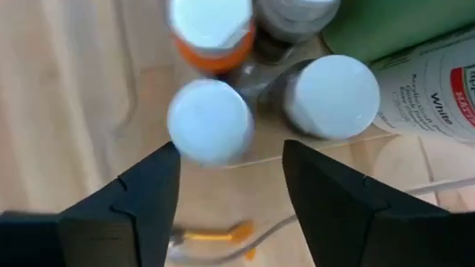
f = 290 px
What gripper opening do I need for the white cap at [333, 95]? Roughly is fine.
3 cm
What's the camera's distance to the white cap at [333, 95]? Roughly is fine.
9 cm
